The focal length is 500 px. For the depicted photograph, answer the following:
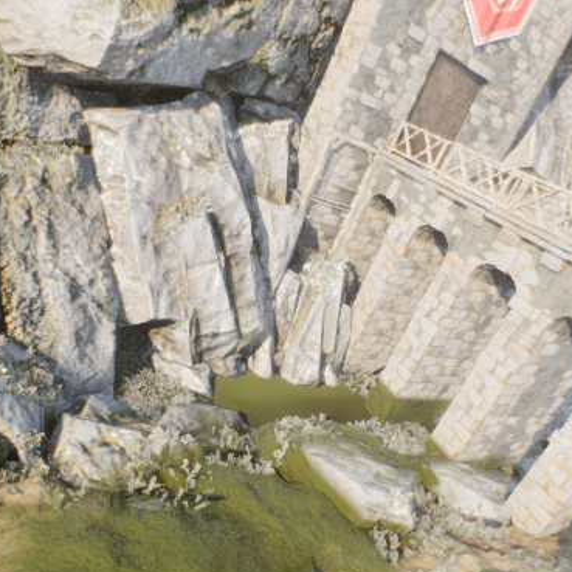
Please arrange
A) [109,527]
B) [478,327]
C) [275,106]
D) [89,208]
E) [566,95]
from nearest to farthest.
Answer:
1. [109,527]
2. [89,208]
3. [478,327]
4. [275,106]
5. [566,95]

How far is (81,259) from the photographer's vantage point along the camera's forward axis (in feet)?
46.2

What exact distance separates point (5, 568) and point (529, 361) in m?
12.8

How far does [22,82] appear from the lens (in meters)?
13.8

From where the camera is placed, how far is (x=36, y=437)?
10885 millimetres

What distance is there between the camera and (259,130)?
18407mm

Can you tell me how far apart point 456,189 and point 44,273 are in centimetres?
1227

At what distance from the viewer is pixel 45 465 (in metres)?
10.3

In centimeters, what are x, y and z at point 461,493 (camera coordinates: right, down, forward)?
(481, 572, 1296)

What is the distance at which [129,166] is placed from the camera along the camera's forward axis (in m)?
14.7

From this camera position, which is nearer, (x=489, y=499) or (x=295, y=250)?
(x=489, y=499)

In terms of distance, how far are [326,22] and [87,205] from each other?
10.4 metres

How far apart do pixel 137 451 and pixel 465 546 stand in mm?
8025

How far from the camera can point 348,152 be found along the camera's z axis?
19020mm

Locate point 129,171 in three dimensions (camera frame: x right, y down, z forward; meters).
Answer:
(-4.41, -3.19, 14.64)

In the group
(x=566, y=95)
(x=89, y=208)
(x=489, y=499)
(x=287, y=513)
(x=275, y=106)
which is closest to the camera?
(x=287, y=513)

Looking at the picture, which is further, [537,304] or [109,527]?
[537,304]

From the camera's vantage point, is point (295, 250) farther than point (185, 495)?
Yes

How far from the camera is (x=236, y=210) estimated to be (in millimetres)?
16192

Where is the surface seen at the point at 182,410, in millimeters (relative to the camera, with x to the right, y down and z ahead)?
(-2766, 3387, 13306)

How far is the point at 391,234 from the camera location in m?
18.3

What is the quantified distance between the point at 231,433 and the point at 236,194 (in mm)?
7405

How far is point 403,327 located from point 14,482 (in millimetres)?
14341
